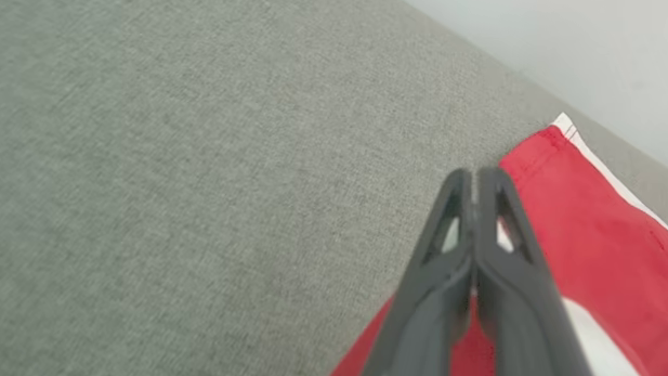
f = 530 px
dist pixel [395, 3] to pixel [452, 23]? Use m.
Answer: 0.192 m
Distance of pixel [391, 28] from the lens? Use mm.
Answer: 352 mm
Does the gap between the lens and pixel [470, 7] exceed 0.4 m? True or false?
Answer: true
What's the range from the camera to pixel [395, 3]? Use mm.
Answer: 385 mm
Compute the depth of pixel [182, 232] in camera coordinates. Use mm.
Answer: 202 mm
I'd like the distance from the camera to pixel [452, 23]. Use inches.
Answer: 21.8 in
